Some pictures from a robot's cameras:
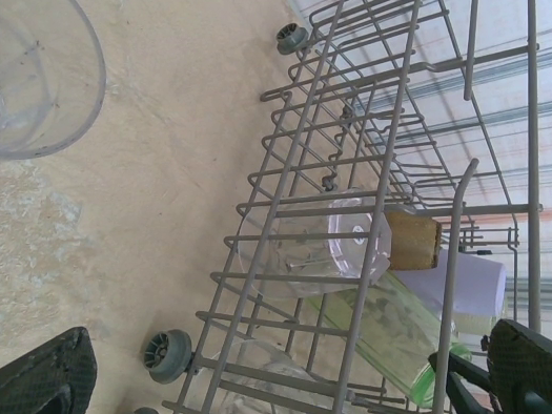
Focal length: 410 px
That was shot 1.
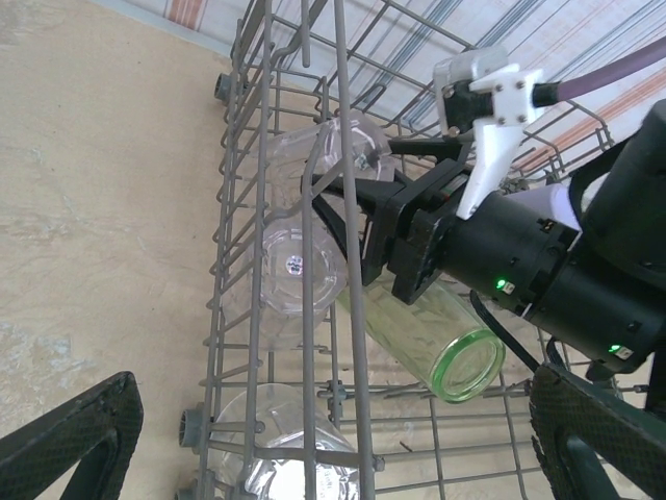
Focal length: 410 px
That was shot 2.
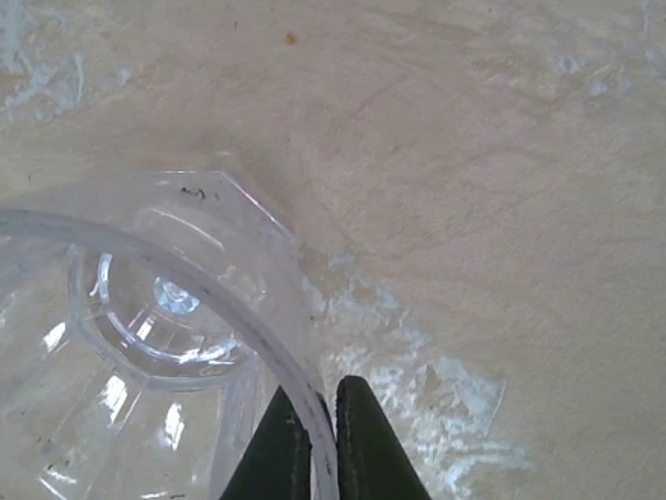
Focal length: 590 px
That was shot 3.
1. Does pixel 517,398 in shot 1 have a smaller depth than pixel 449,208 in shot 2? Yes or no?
yes
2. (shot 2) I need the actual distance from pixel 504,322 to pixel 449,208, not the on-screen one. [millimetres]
394
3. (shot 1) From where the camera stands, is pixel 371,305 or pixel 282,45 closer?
pixel 371,305
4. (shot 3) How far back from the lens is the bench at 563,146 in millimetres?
158
